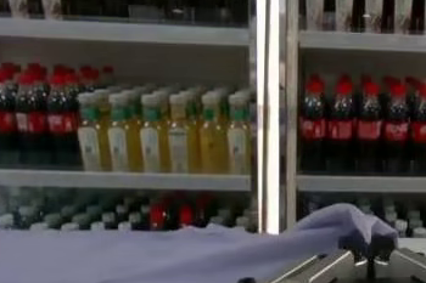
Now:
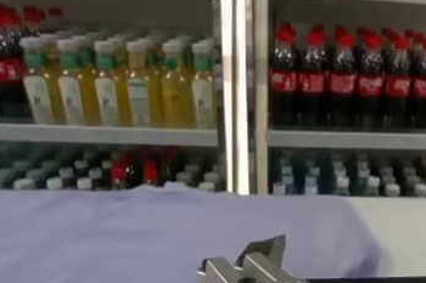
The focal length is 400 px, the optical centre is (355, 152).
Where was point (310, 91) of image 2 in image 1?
[339, 138]
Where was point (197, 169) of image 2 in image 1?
[229, 213]
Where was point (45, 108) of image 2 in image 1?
[95, 157]
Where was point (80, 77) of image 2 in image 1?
[127, 127]
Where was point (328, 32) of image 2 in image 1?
[354, 81]
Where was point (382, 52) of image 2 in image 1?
[407, 99]
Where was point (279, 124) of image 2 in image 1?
[308, 169]
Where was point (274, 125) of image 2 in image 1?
[303, 171]
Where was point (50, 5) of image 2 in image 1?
[104, 64]
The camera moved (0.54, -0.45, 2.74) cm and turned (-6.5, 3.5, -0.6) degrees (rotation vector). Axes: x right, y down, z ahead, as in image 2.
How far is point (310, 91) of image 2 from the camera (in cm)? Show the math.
In image 1: (339, 138)
Lens distortion: small
With the camera's turn undone = (339, 138) rotated by (6.5, -3.5, 0.6) degrees = (315, 92)
Parallax in x = 315 - 310 = 5 px, too small to triangulate
Estimated depth ≈ 98.3 cm
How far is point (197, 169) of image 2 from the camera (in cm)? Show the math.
In image 1: (229, 213)
Lens distortion: small
With the camera's turn undone = (229, 213) rotated by (6.5, -3.5, 0.6) degrees = (203, 166)
Parallax in x = 203 - 197 = 6 px, too small to triangulate
Estimated depth ≈ 111.4 cm
